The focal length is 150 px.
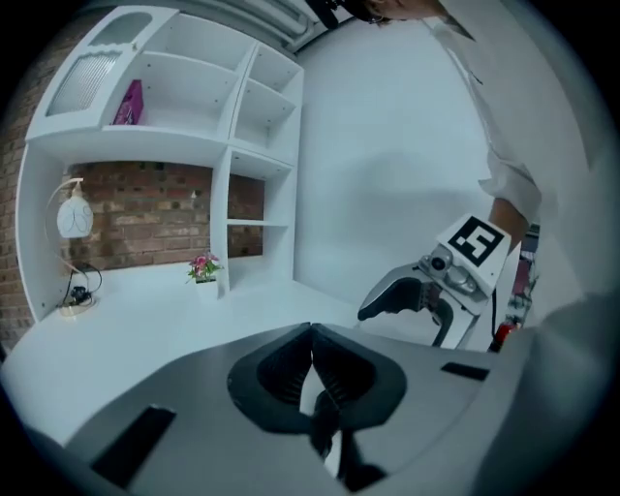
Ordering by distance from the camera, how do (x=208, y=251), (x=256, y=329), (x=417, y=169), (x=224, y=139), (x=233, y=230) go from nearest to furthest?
(x=256, y=329)
(x=224, y=139)
(x=417, y=169)
(x=208, y=251)
(x=233, y=230)

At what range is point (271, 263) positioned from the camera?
771mm

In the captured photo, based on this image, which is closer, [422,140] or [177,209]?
[422,140]

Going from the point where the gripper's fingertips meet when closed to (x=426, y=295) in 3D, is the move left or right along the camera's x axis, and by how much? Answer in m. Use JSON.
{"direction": "right", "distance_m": 0.155}

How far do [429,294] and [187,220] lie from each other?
0.870m

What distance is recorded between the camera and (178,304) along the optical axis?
13.93 inches

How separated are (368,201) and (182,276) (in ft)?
2.814

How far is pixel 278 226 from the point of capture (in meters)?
0.652

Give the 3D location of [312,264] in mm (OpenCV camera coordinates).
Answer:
(14, 101, 834)

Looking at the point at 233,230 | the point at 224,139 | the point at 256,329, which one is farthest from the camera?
the point at 233,230

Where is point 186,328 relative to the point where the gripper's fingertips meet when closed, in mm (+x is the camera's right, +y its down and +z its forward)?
(-314, 149, 162)

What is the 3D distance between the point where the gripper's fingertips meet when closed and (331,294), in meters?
0.679

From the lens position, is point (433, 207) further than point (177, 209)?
No

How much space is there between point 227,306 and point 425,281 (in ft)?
1.656

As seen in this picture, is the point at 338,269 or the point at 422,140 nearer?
the point at 422,140

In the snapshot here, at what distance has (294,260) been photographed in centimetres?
93.3

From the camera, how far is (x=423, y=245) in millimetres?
452

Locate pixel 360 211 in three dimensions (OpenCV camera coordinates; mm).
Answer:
(223, -157, 615)

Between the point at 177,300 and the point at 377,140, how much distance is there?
981 mm

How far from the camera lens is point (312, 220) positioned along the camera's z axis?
0.814 m

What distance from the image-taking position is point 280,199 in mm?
685

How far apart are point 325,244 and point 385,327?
47.4cm

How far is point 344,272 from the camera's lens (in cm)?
69.3

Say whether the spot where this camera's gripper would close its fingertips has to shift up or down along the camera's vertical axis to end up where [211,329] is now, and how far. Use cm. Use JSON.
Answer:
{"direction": "down", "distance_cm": 15.2}

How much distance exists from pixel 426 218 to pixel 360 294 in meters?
0.418

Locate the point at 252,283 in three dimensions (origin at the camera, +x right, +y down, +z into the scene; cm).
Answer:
(-25.3, 15.9, 61.1)

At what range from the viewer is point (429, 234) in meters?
0.436
